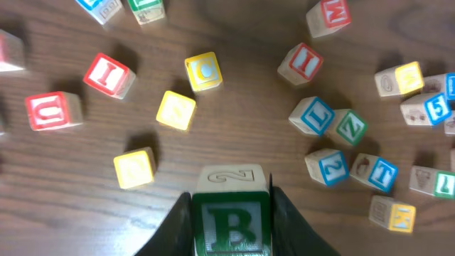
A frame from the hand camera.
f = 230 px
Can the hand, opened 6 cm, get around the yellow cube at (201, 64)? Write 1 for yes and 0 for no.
1
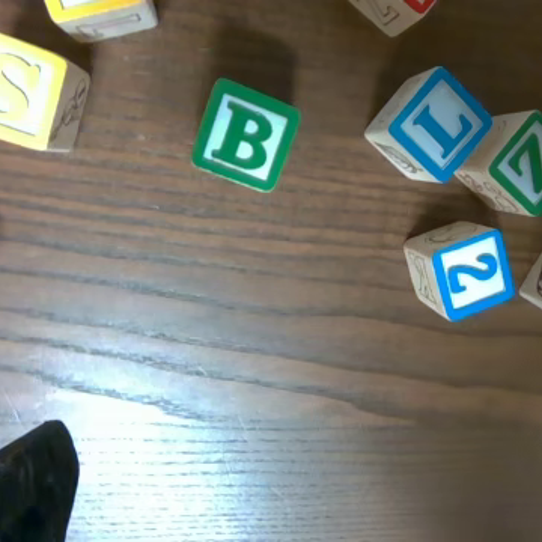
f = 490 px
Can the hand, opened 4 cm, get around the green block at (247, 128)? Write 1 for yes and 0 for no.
1
